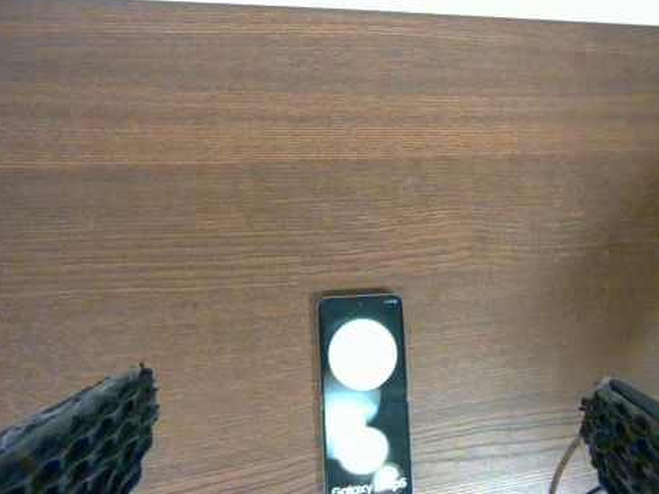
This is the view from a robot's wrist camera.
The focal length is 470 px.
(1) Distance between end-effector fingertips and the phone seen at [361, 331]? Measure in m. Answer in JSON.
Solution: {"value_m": 0.292}
